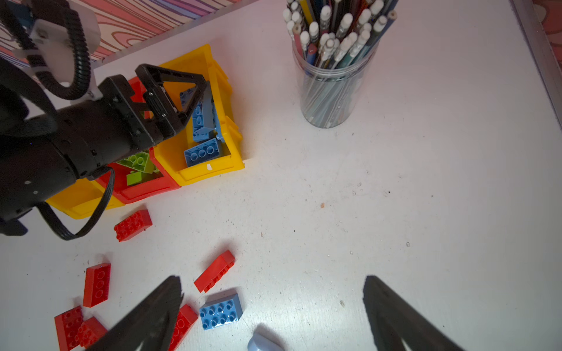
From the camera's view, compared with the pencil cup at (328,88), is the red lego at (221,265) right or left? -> Left.
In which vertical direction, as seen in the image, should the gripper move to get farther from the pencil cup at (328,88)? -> Down.
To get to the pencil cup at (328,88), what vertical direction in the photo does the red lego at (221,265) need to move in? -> Up.
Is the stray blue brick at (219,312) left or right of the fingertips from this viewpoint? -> Left.
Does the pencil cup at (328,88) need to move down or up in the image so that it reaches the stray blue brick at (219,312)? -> Down.
